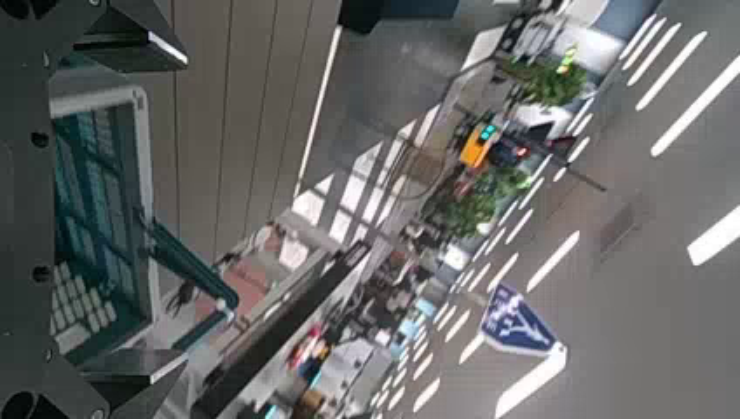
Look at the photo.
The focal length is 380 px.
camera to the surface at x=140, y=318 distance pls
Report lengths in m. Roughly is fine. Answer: 0.44 meters
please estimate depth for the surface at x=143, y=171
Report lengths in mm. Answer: 302 millimeters
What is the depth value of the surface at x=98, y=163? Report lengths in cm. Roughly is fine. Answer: 32 centimeters
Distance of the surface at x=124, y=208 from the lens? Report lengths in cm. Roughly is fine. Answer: 33 centimeters
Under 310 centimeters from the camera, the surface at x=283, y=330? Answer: yes
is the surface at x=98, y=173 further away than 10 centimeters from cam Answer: yes
